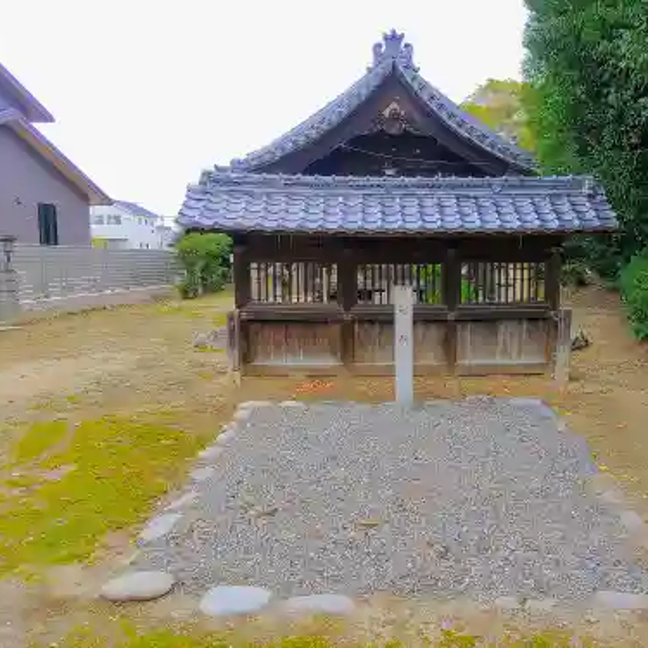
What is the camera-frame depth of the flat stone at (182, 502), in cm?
505.7
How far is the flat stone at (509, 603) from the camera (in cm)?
359.6
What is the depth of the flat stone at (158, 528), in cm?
457.0
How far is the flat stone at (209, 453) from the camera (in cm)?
627.7
